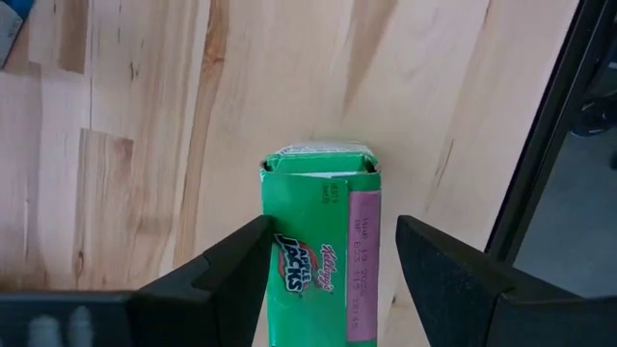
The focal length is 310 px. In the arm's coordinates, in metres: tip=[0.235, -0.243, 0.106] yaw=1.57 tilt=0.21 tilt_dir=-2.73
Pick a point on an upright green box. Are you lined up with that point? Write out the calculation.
Upright green box: at (318, 212)
Where the gripper would land: (339, 230)
Gap right in the picture ≈ -0.007 m
Gap up in the picture ≈ 0.008 m
Picture right, in the arm's axes = (cos(yaw), sin(yaw)) = (cos(1.57), sin(1.57)) = (0.001, 1.000)
Picture up, in the arm's axes = (-sin(yaw), cos(yaw)) = (-1.000, 0.001)
Move = gap right · picture right + gap up · picture up = -0.007 · (0.001, 1.000) + 0.008 · (-1.000, 0.001) = (-0.008, -0.007) m
New position = tip + move = (0.235, -0.243) + (-0.008, -0.007) = (0.227, -0.250) m
Distance to move = √((-0.008)² + (-0.007)²) = 0.011 m
Lined up (within 0.02 m)? 0.011 < 0.02, so yes
